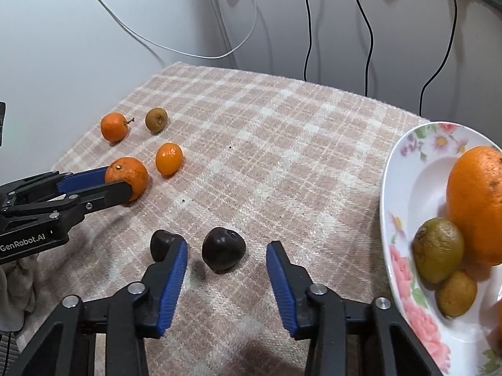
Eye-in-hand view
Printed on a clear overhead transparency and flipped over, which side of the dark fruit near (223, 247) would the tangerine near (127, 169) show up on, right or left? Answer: right
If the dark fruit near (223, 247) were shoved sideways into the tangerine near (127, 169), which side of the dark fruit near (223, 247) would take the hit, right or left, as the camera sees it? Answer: left
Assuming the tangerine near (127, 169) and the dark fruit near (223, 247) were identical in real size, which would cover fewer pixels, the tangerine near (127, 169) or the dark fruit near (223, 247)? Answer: the tangerine
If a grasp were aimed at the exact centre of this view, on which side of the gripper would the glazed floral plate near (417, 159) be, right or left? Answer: right
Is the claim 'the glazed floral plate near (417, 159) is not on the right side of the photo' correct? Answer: no
